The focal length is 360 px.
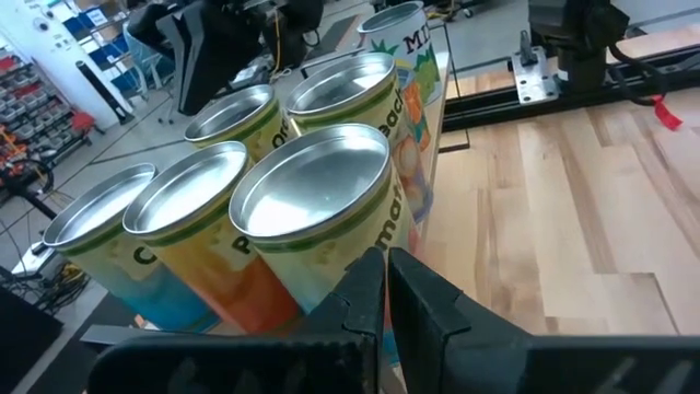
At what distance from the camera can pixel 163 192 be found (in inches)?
7.13

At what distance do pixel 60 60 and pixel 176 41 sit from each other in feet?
18.698

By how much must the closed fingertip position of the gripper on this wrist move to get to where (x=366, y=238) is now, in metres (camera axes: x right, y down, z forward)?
(-0.005, -0.006, 0.014)

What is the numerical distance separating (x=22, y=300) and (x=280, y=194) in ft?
7.925

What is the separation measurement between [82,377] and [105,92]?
436.7 centimetres

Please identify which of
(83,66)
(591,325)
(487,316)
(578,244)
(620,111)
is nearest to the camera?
(487,316)

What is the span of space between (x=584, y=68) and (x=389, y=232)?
1.586 feet

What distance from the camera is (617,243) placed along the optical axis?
0.328 meters

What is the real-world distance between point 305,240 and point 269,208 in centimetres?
2.6

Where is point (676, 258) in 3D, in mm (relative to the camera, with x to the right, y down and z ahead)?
(276, 50, 299)

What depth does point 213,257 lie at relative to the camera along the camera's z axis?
160 mm

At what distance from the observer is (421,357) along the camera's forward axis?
6.9 cm

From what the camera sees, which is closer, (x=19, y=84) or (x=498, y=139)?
(x=498, y=139)

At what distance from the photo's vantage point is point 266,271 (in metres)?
0.176

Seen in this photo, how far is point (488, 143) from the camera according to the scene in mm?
510

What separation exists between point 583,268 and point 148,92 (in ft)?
19.677

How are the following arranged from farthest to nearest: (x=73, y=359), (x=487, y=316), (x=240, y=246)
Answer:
1. (x=73, y=359)
2. (x=240, y=246)
3. (x=487, y=316)

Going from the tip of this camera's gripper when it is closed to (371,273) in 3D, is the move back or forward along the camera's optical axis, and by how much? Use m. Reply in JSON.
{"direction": "back", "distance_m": 0.025}

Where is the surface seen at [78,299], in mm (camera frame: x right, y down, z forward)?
(-1661, 598, 2117)

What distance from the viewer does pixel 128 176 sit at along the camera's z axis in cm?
22.5

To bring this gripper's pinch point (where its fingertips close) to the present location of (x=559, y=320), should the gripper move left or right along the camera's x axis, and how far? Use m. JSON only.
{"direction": "right", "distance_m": 0.165}

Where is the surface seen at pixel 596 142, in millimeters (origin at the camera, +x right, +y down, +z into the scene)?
(300, -71, 432)

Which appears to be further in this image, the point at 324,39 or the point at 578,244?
the point at 324,39

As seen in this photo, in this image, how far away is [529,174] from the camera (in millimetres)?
435

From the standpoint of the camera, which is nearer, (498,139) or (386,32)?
(386,32)

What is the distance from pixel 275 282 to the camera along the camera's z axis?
7.11 inches

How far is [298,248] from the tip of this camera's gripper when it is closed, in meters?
0.030
